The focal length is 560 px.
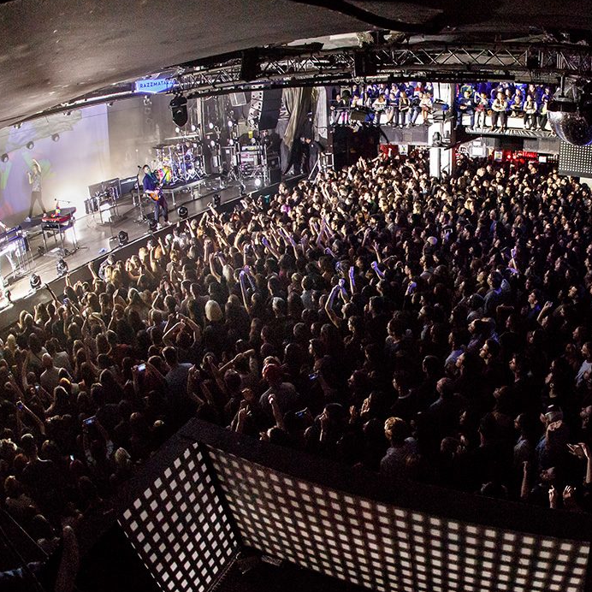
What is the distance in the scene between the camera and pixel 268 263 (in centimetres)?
769

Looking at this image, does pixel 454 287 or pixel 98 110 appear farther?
pixel 98 110

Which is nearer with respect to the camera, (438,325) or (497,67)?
(438,325)

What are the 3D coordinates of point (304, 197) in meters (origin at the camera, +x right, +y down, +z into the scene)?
(0.17, -2.17, 12.55)

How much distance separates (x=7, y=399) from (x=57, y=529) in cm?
209

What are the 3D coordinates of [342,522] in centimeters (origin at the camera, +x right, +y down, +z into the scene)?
(20, 97, 239)

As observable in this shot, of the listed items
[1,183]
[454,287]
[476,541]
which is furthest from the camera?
[1,183]

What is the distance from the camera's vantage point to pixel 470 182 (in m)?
11.9

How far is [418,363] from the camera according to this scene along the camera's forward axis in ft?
16.6

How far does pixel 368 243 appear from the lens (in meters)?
8.72

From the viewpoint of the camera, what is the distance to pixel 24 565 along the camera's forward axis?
56.5 inches

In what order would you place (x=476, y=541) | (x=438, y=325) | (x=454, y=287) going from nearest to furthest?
(x=476, y=541) < (x=438, y=325) < (x=454, y=287)

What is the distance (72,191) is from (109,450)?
14943mm

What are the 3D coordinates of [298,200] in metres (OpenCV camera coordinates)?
(0.04, -2.05, 12.28)

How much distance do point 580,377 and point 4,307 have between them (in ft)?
30.5

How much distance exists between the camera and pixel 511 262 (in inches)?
283

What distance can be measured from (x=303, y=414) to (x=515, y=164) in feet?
43.7

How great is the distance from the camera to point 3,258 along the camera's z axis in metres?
13.4

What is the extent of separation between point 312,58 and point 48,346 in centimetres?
577

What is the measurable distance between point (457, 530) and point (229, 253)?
7.01 m

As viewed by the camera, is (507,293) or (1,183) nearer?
(507,293)

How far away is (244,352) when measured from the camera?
5286 mm

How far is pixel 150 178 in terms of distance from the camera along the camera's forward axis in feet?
55.3
